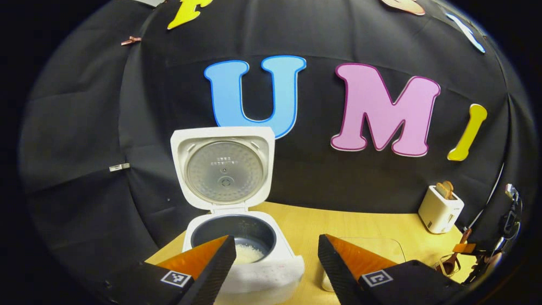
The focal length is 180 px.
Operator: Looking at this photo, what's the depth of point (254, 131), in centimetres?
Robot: 37.9 cm
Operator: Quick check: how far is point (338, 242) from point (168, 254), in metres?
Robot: 0.535 m
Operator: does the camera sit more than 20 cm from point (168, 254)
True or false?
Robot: True
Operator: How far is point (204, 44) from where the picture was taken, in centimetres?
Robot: 47.2 cm
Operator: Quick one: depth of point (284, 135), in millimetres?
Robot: 547 mm
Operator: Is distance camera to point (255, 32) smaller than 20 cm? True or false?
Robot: False
